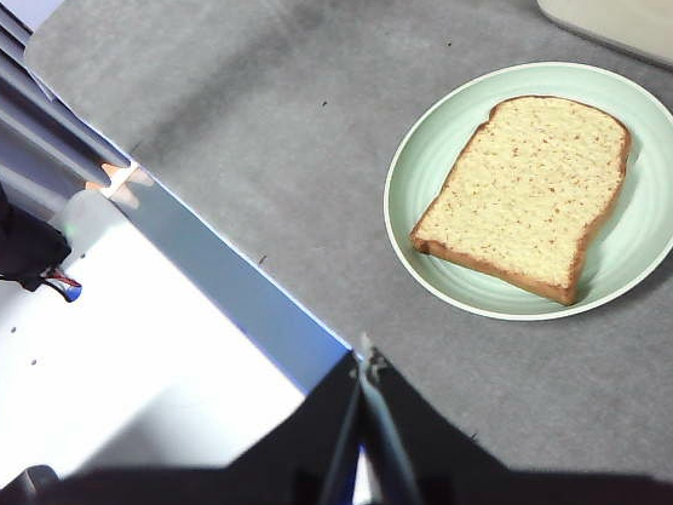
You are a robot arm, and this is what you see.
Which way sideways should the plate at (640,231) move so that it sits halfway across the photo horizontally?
left
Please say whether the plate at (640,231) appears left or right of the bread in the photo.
right
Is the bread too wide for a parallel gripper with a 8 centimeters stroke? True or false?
true
